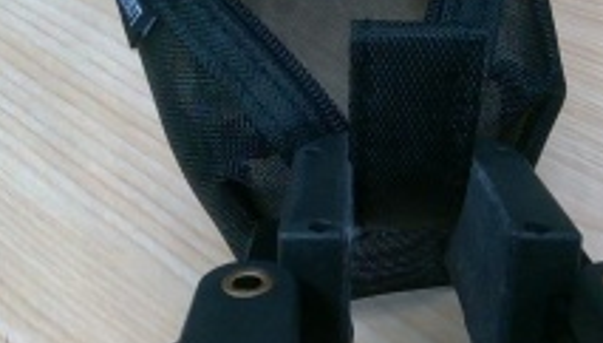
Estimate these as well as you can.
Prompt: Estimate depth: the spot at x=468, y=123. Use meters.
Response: Roughly 0.086 m.

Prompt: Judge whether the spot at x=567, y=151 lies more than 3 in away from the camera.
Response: Yes.

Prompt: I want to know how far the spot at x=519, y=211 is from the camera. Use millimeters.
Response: Roughly 77 mm.

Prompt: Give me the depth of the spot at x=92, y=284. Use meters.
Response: Roughly 0.164 m.

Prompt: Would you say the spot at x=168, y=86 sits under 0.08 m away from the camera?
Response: No.

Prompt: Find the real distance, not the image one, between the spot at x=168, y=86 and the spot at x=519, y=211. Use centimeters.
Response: Roughly 6.5 cm.

